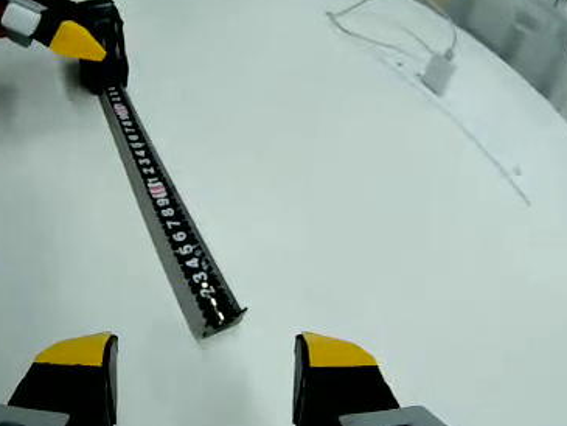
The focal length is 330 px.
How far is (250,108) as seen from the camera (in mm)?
291

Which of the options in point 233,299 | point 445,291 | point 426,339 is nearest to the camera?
point 233,299

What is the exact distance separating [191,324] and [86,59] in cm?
26.1

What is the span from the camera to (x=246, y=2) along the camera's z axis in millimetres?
448

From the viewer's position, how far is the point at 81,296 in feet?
0.533

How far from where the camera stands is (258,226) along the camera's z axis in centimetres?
22.2

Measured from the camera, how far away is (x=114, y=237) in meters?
0.189

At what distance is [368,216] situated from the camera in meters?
0.252

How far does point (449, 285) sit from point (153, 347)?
0.214m

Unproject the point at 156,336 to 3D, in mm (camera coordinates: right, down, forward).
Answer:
(-67, 71, 165)

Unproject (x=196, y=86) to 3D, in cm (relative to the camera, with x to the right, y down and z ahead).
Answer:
(-8.2, -12.3, 29.4)

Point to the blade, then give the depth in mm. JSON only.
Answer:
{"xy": [163, 206], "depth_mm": 206}

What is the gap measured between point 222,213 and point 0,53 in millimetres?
412

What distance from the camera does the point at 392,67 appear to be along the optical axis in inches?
16.39

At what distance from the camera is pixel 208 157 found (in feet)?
0.806

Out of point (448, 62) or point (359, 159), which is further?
point (448, 62)

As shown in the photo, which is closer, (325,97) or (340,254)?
(340,254)

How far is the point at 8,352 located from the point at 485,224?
1.280ft
